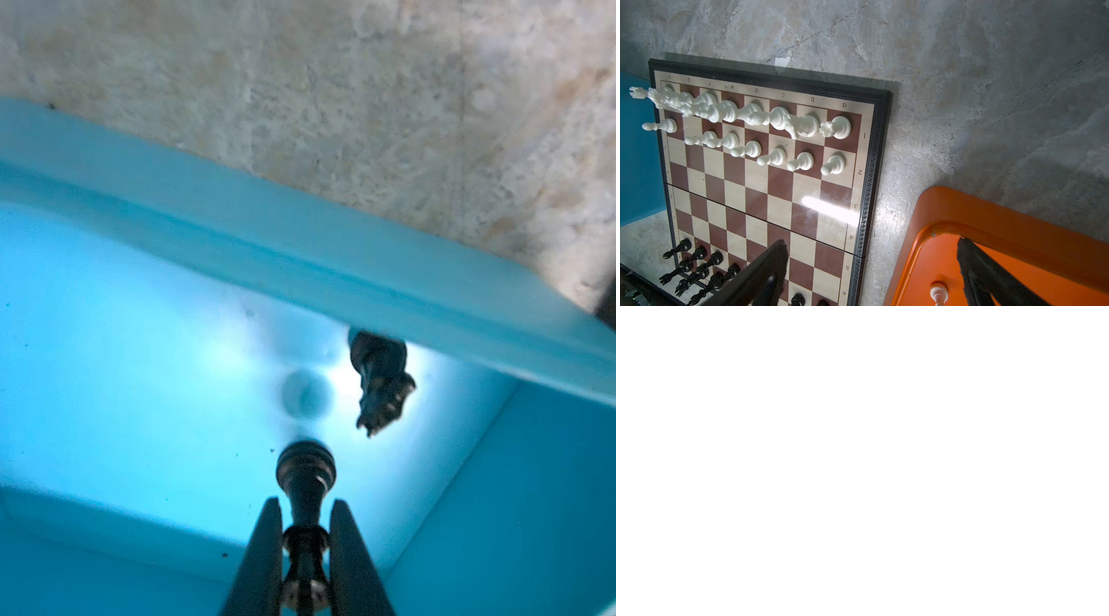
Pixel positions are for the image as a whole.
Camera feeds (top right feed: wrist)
> The gripper tips — how far from the orange tray seen at (991, 212) in centimeters?
It's 9.1 centimetres.
